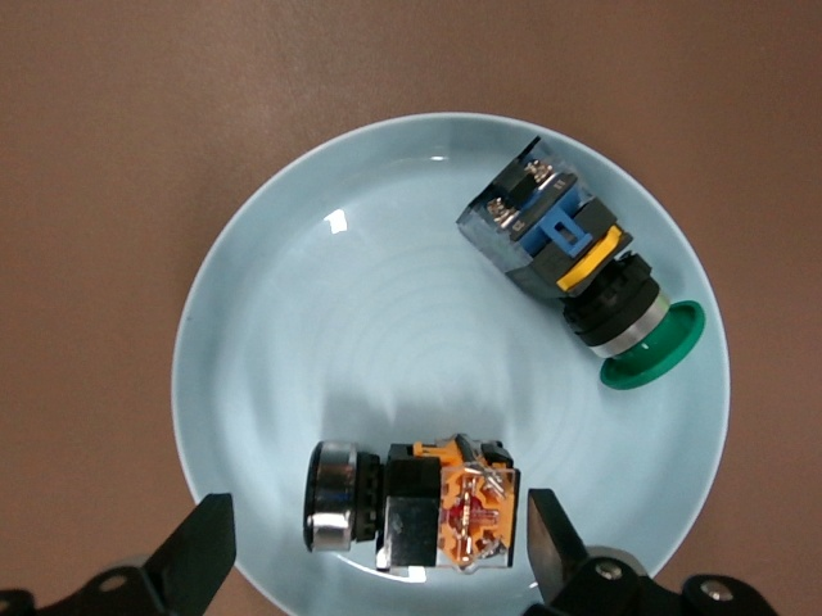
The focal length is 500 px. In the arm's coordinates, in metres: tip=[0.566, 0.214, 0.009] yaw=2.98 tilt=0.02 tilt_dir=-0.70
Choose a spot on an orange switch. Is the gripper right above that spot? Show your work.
Orange switch: at (419, 502)
Where the gripper would land: (383, 501)
Error right in the image ≈ 0.012 m
Error up in the image ≈ 0.006 m
Image right, in the arm's axes = (cos(yaw), sin(yaw)) = (cos(2.98), sin(2.98)) = (-0.987, 0.161)
Image up, in the arm's axes = (-sin(yaw), cos(yaw)) = (-0.161, -0.987)
Move = error right × image right + error up × image up = 0.012 × (-0.987, 0.161) + 0.006 × (-0.161, -0.987) = (-0.013, -0.004) m
Target = tip + move = (0.566, 0.214) + (-0.013, -0.004) = (0.553, 0.210) m
Distance to move = √((-0.013)² + (-0.004)²) = 0.014 m
Lined up (within 0.02 m)? 0.014 < 0.02, so yes
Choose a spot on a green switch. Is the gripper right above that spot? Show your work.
Green switch: at (577, 276)
Where the gripper would land: (383, 501)
Error right in the image ≈ 0.059 m
Error up in the image ≈ 0.072 m
Image right, in the arm's axes = (cos(yaw), sin(yaw)) = (cos(2.98), sin(2.98)) = (-0.987, 0.161)
Image up, in the arm's axes = (-sin(yaw), cos(yaw)) = (-0.161, -0.987)
Move = error right × image right + error up × image up = 0.059 × (-0.987, 0.161) + 0.072 × (-0.161, -0.987) = (-0.070, -0.062) m
Target = tip + move = (0.566, 0.214) + (-0.070, -0.062) = (0.496, 0.152) m
Distance to move = √((-0.070)² + (-0.062)²) = 0.094 m
Lined up (within 0.02 m)? 0.094 ≥ 0.02, so no
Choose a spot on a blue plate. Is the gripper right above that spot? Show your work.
Blue plate: at (257, 320)
Where the gripper would land: (383, 501)
Error right in the image ≈ -0.045 m
Error up in the image ≈ 0.060 m
Image right, in the arm's axes = (cos(yaw), sin(yaw)) = (cos(2.98), sin(2.98)) = (-0.987, 0.161)
Image up, in the arm's axes = (-sin(yaw), cos(yaw)) = (-0.161, -0.987)
Move = error right × image right + error up × image up = -0.045 × (-0.987, 0.161) + 0.060 × (-0.161, -0.987) = (0.035, -0.066) m
Target = tip + move = (0.566, 0.214) + (0.035, -0.066) = (0.601, 0.148) m
Distance to move = √(0.035² + (-0.066)²) = 0.075 m
Lined up (within 0.02 m)? 0.075 ≥ 0.02, so no
